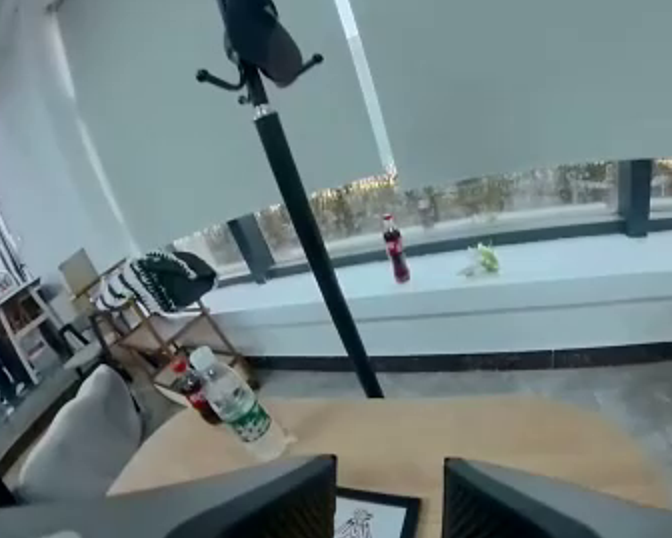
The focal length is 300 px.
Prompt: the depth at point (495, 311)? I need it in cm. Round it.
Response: 88

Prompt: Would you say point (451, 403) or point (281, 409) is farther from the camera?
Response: point (281, 409)

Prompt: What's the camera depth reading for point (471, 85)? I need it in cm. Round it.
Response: 79

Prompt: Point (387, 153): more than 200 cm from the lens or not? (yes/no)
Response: No

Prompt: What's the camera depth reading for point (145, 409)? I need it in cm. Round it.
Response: 171

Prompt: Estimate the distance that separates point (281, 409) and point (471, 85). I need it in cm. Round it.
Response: 101

